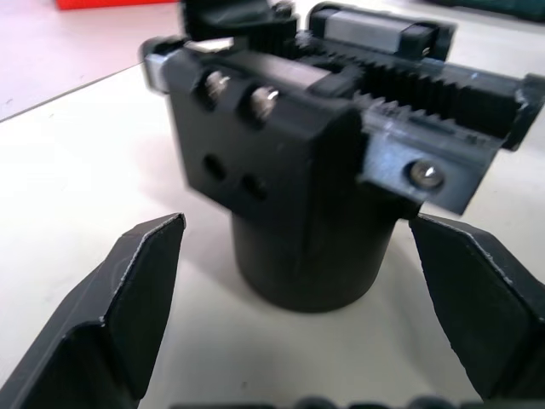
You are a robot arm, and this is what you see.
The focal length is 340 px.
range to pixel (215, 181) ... 81 millimeters.
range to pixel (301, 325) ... 95 millimeters.
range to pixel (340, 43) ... 85 millimeters.
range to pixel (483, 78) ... 67 millimeters.
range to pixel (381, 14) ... 81 millimeters.
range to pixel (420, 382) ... 80 millimeters.
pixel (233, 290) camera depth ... 103 millimeters.
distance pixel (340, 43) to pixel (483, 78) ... 35 millimeters.
